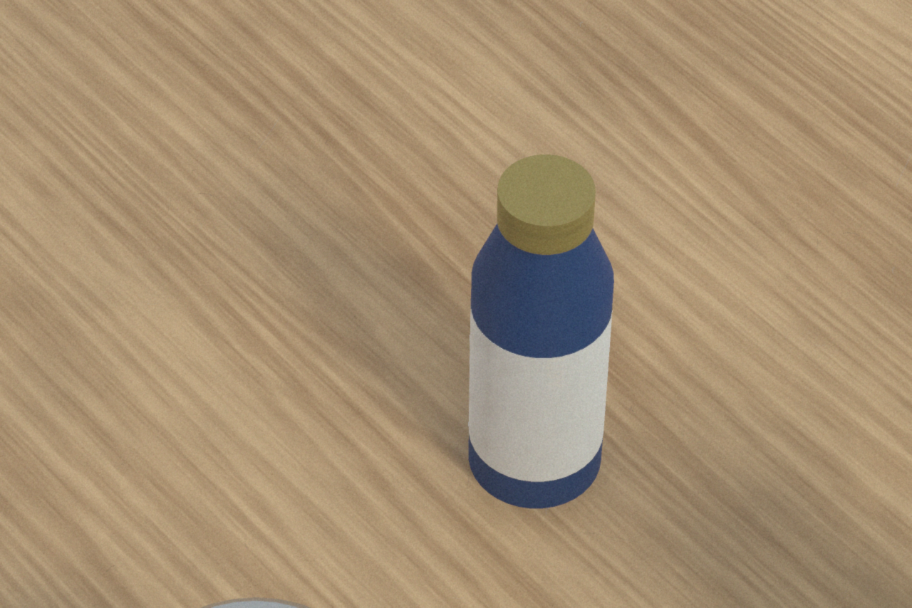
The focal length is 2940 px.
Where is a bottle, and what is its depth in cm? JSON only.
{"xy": [539, 338], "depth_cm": 91.5}
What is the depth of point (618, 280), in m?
1.049
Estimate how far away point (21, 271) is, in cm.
104.9
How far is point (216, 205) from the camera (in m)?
1.071
